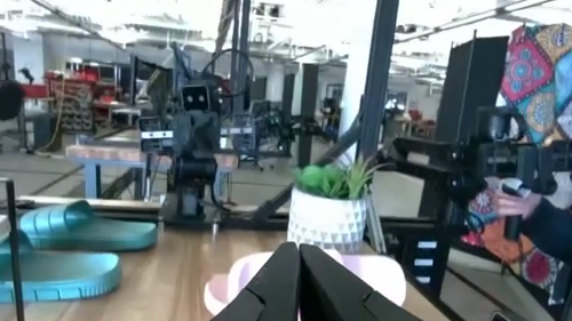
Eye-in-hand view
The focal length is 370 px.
Operator: distance left right from fingers to the pink slide at column 375, row 269? I need it in cm.
Robot: right by 12.8 cm
Operator: Where does the pink slide at column 375, row 269 lie vertically with respect to the gripper's line of approach, according to the wrist camera? I need it in cm.
Robot: down by 20.1 cm
